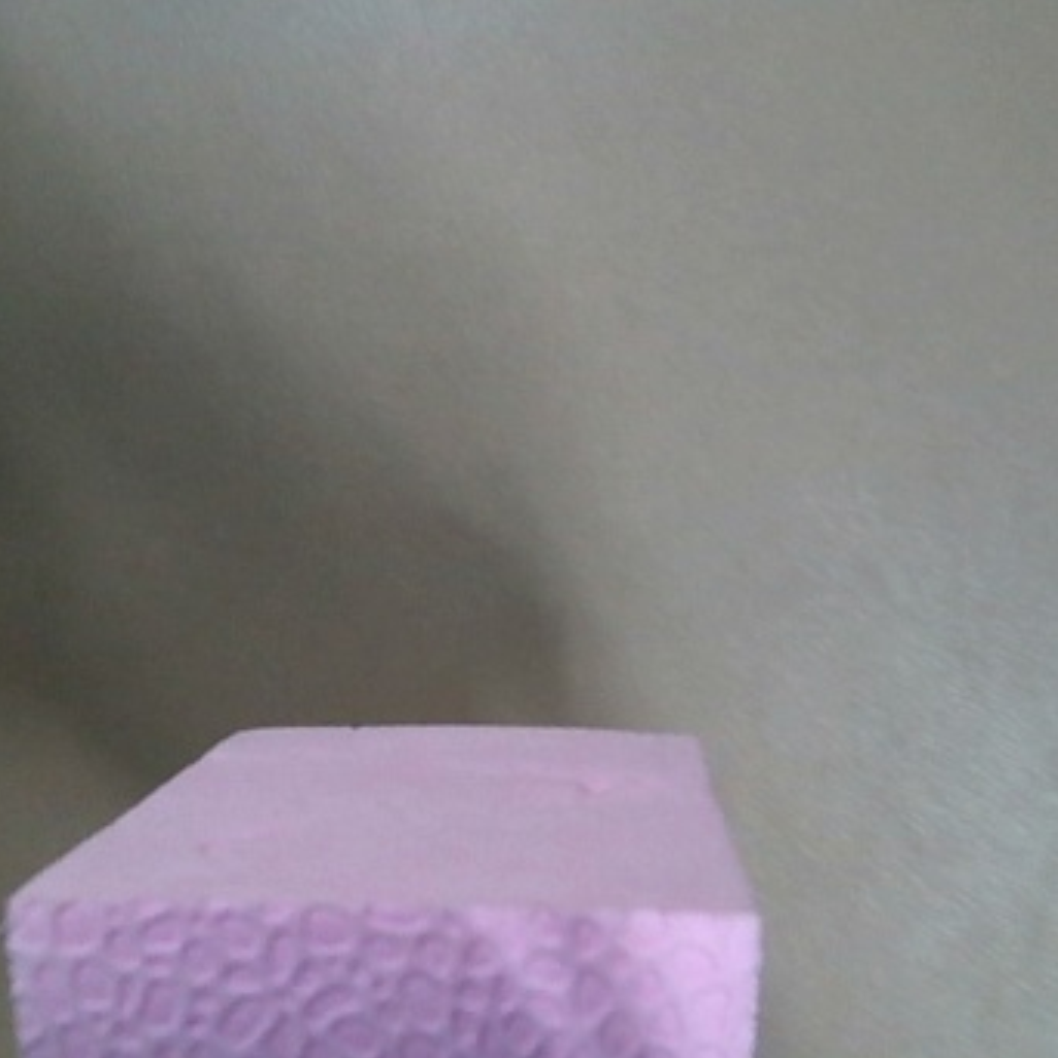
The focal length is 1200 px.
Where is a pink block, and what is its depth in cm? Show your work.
Pixel: (385, 1006)
Edges: (20, 1030), (753, 1030)
Span in the image = 753 − 20 = 733 px
Physical span ≈ 6.1 cm
Depth = focal length × physical span / span in the image = 1200 × 6.1 / 733 = 10.0 cm
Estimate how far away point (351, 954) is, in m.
0.098
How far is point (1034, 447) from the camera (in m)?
0.214
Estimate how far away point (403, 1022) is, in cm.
9.9
